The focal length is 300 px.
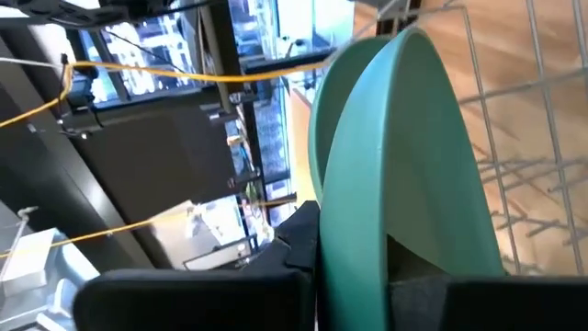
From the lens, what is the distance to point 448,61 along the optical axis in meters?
0.42

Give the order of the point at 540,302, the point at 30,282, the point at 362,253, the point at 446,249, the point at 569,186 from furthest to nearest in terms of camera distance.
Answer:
the point at 30,282, the point at 569,186, the point at 446,249, the point at 362,253, the point at 540,302

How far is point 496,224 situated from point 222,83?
0.67m

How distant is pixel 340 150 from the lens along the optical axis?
0.09m

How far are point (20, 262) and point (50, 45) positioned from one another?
193.2cm

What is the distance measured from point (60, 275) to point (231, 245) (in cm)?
175.2

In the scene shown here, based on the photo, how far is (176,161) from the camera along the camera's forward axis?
10.675 ft

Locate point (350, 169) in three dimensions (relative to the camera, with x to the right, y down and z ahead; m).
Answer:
(0.014, 0.000, 0.079)

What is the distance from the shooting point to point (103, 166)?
3.02m

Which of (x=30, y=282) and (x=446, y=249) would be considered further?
(x=30, y=282)

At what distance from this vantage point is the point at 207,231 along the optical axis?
3.85 meters

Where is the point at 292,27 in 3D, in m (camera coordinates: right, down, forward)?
(-0.038, -1.373, 2.880)

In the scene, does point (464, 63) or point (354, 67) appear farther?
point (464, 63)

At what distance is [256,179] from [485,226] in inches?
80.93

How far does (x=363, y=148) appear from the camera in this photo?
0.256 feet

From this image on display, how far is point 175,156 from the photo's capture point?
322.3cm

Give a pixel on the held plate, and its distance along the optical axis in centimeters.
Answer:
(403, 165), 16.6 centimeters

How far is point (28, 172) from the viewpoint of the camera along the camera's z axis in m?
2.81
